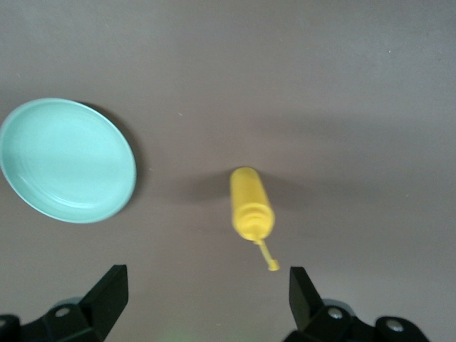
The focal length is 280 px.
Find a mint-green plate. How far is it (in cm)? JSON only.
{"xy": [67, 160], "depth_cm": 43.3}
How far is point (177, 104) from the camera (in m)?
0.412
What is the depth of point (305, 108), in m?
0.418
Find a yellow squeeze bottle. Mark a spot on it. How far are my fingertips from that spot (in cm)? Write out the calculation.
Where the fingertips would meet: at (211, 272), depth: about 16.4 cm
Yellow squeeze bottle: at (254, 219), depth: about 31.4 cm
Forward = object depth - fingertip depth = 31.4 - 16.4 = 15.0 cm
Right of the fingertips: about 3.8 cm
Down from the fingertips: about -0.6 cm
Total distance = sqrt(forward^2 + right^2 + down^2) = sqrt(15.0^2 + 3.8^2 + (-0.6)^2) = 15.5 cm
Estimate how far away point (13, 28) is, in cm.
37.1
